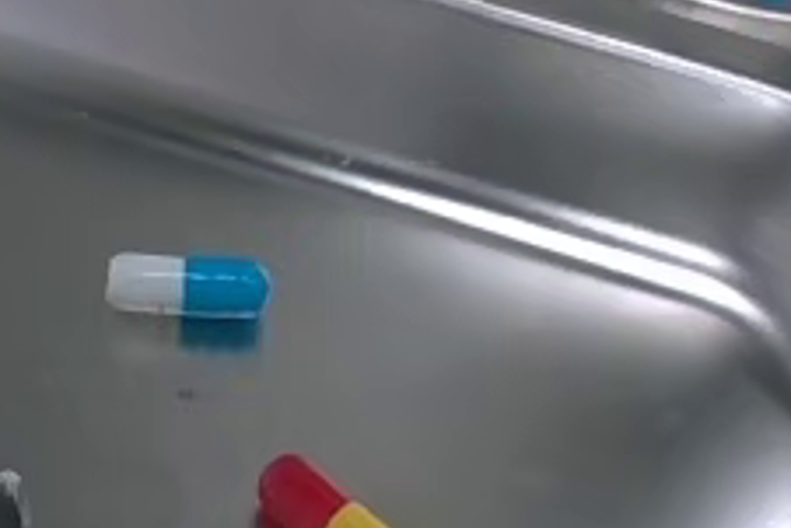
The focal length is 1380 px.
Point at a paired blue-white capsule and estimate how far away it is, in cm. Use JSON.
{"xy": [187, 284], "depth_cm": 16.9}
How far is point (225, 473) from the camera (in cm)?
15.6
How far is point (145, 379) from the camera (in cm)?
16.3
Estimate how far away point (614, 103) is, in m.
0.190
